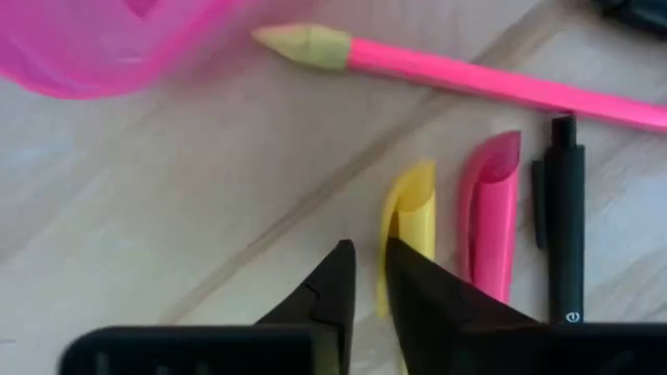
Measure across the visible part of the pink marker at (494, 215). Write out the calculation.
Actual span: about 1.6 cm
Edge pixels: (456, 214), (516, 217)
Span in pixels = sqrt((516 - 456)^2 + (217 - 214)^2) = 60 px
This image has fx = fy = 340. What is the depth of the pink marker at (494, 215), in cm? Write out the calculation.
Depth = focal length * actual span / span in pixels = 340 * 1.6 / 60 = 9.1 cm
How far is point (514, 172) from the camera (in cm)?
8.8
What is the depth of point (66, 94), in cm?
8.4
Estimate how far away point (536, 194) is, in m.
0.092
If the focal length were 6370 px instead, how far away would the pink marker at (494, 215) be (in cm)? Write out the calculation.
Depth = focal length * actual span / span in pixels = 6370 * 1.6 / 60 = 169.9 cm
